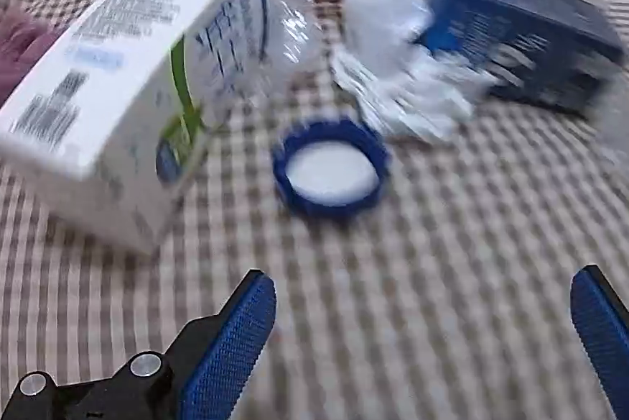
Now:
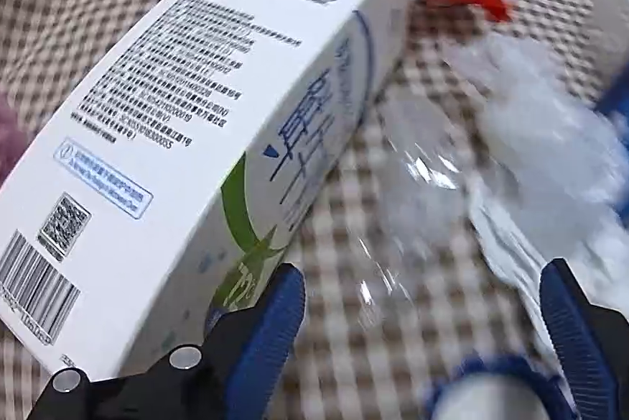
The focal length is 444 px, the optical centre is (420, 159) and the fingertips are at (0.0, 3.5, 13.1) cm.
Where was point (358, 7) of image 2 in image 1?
out of view
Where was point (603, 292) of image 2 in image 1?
[415, 93]
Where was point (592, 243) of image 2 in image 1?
[406, 66]
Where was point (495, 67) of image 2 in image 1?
out of view
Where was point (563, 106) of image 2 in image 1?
out of view
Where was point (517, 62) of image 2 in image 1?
out of view
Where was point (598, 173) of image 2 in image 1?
[403, 15]
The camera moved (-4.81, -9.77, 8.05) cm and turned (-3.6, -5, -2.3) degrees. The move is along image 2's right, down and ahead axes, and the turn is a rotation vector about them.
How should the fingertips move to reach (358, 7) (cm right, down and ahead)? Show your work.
Match in image 1: out of view, so can't triangulate
Depth by eye ≈ 13.6 cm
Right of the camera ≈ -2.0 cm
Down from the camera ≈ -4.9 cm
From the fingertips = (right, down, depth) − fingertips = (-2.0, -4.9, 13.6) − (0.0, 3.5, 13.1) = (-2.0, -8.4, 0.5) cm
Would closing now pinch that exact spot? no
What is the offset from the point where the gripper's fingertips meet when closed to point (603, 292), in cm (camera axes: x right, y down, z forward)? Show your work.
Match in image 1: (415, 93)
Lens distortion: large, but it has little effect on this depth
Without the rotation = (415, 93) rotated by (3.6, 5, 2.3) degrees = (457, 65)
Shift in y = 65 − 292 = -227 px
Pixels from centre = 65 − 159 = -94 px
Depth = (focal length × move down − pixels from centre × move ahead) ÷ shift = (444 × (-9.77) − (-94) × 8.05) ÷ (-227) = (-4337.88 − (-756.7)) ÷ (-227) = -3581.18 ÷ (-227) = 15.8 cm
Right of the camera ≈ 7.2 cm
Down from the camera ≈ 5.2 cm
From the fingertips = (right, down, depth) − fingertips = (7.2, 5.2, 15.8) − (0.0, 3.5, 13.1) = (7.2, 1.7, 2.7) cm
Would closing now pinch that exact spot? no
